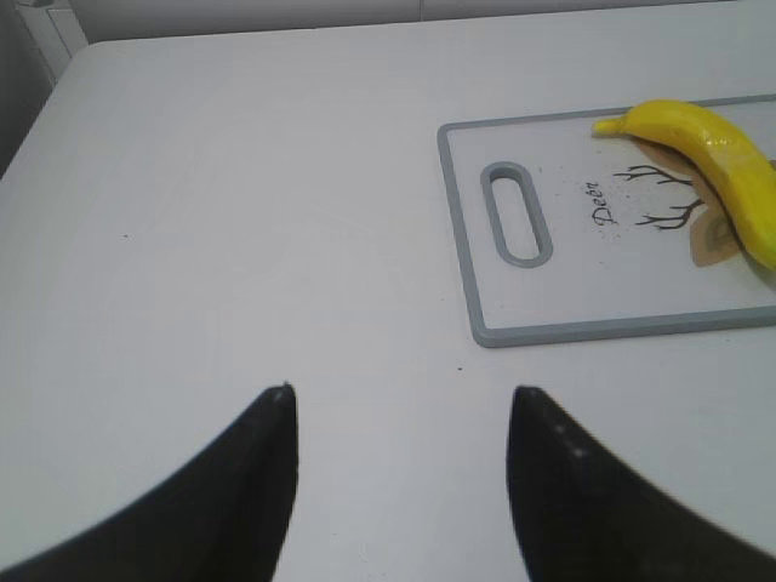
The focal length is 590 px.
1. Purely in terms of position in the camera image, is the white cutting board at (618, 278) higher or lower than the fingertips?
The white cutting board at (618, 278) is higher in the camera image.
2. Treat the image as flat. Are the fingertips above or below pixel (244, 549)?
The fingertips appear above pixel (244, 549) in the image.
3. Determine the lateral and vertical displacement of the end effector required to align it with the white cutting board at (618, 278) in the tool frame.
Go 15 cm right and 7 cm down.
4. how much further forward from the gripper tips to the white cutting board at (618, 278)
28 cm.
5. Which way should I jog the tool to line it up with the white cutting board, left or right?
For the white cutting board, it's right.
